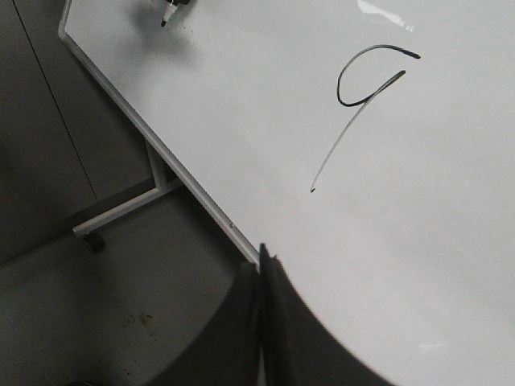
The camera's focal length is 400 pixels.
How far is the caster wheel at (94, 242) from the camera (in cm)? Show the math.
Actual span ≈ 6.5 cm
Edges: (90, 233), (99, 251)
Apparent span = √((99 - 90)² + (251 - 233)²) = 20 px
Depth = focal length × actual span / apparent span = 400 × 6.5 / 20 = 130.0 cm
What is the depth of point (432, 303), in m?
0.33
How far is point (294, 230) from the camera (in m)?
0.42
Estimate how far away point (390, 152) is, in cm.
34.9
